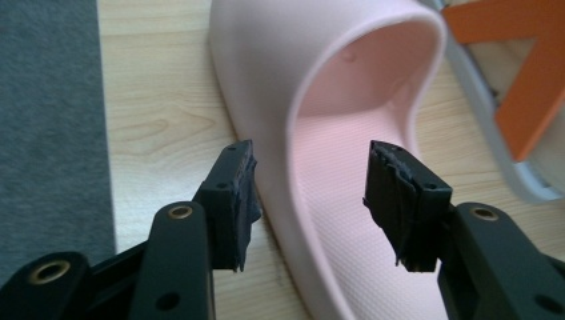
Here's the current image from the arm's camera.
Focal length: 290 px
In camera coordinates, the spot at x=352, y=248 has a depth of six inches.
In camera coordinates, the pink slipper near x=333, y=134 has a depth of seven inches.
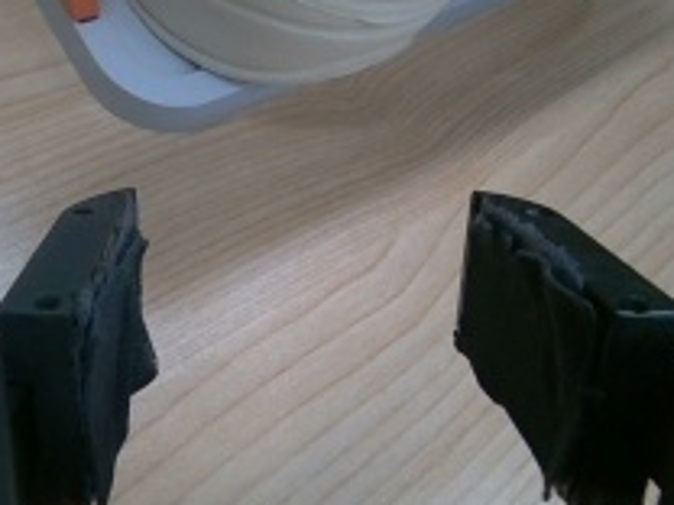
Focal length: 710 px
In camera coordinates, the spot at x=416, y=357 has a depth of seven inches.
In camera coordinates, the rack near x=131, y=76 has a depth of six inches.
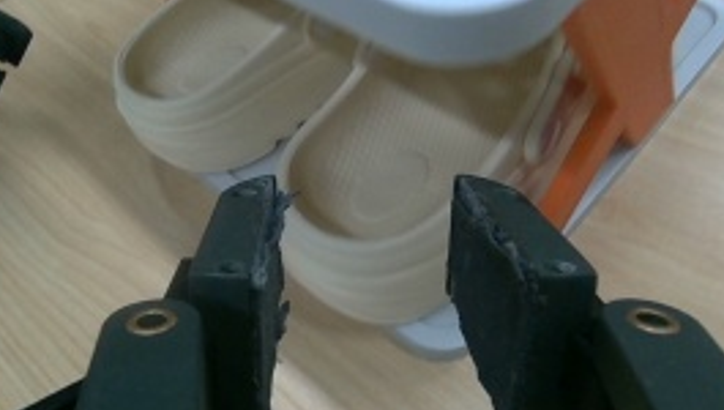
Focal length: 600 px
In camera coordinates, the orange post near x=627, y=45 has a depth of seven inches.
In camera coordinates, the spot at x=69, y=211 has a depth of twelve inches.
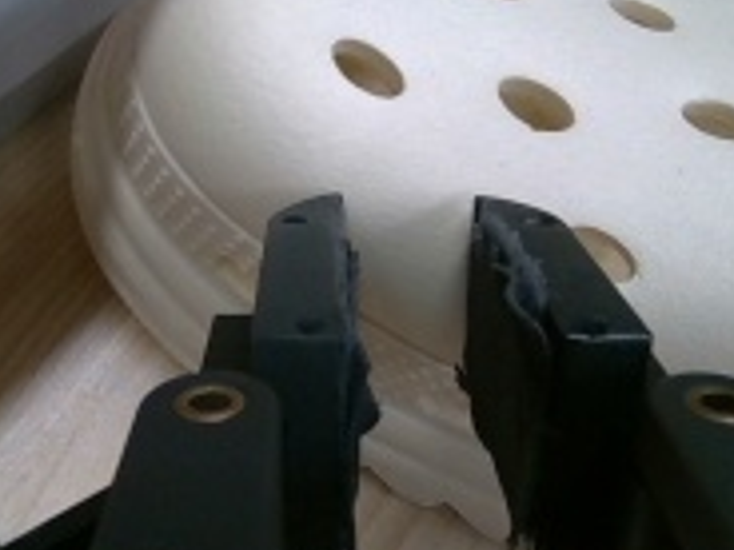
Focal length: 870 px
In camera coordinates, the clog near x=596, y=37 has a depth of four inches.
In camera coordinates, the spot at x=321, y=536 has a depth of three inches.
